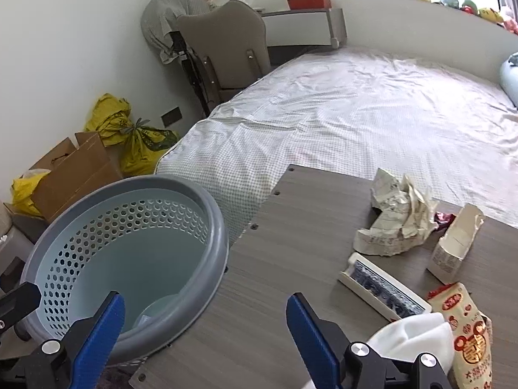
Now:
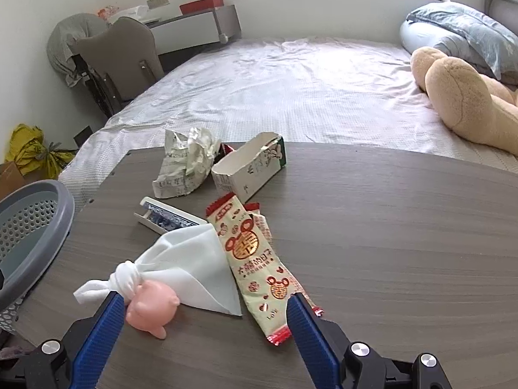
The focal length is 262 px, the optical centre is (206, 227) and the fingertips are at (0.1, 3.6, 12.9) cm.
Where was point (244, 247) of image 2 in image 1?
[475, 352]
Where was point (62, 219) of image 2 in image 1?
[219, 249]
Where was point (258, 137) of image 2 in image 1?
[467, 209]
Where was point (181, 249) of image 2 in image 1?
[419, 343]
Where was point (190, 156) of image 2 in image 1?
[412, 216]
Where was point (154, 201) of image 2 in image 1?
[364, 260]
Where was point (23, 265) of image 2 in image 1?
[169, 308]
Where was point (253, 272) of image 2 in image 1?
[478, 377]
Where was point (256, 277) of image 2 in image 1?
[478, 383]
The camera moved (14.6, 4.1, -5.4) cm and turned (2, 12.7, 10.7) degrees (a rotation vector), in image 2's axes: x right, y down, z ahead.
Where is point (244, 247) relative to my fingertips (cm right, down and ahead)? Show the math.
Same point in image 1: (475, 352)
Lens distortion: too large to triangulate
Depth by eye ≈ 17.7 cm
Right of the camera = (x - centre x) · depth / focal length = (244 - 206) · 17.7 / 262 = 2.6 cm
Down from the camera = (y - centre y) · depth / focal length = (247 - 227) · 17.7 / 262 = 1.4 cm
Offset = (right, down, depth) - fingertips = (2.6, 1.4, 17.7) - (0.1, 3.6, 12.9) = (2.5, -2.2, 4.8) cm
Would closing now pinch that exact spot? no
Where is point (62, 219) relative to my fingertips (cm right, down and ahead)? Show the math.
Same point in image 1: (219, 249)
Lens distortion: too large to triangulate
Depth by eye ≈ 29.5 cm
Right of the camera ≈ -18.2 cm
Down from the camera ≈ -1.0 cm
Offset = (right, down, depth) - fingertips = (-18.2, -1.0, 29.5) - (0.1, 3.6, 12.9) = (-18.3, -4.6, 16.6) cm
Would closing now pinch that exact spot? no
